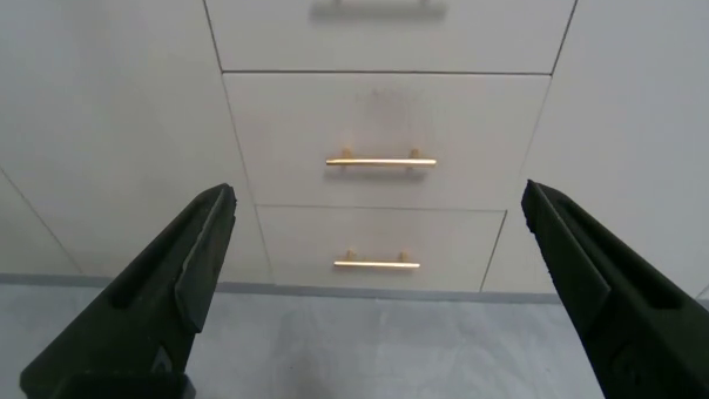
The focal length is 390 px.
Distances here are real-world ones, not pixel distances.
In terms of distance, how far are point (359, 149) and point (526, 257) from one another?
1.296 feet

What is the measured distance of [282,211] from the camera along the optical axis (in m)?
0.643

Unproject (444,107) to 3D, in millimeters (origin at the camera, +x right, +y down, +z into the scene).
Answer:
(118, -121, 504)

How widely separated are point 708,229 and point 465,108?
503mm

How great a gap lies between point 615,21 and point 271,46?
38.4 centimetres

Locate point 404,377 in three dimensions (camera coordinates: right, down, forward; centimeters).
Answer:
(9.4, 33.4, 71.3)

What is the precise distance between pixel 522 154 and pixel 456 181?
0.102 m

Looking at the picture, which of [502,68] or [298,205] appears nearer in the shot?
[502,68]

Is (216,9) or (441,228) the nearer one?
(216,9)

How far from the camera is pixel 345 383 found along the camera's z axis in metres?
0.708

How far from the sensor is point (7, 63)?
0.477m

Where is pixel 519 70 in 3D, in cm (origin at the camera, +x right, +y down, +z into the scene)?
(20.0, -15.6, 46.2)

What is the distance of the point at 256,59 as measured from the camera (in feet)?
1.526

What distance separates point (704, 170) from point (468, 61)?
1.328 feet

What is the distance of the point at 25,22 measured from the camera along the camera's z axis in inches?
17.35

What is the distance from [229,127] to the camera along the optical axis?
530 millimetres

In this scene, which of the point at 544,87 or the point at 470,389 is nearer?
the point at 544,87

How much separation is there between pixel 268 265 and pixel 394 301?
0.279 meters

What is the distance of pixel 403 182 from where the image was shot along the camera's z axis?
0.596m

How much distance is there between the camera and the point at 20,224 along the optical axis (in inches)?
27.82

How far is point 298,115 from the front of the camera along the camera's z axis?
1.706 ft
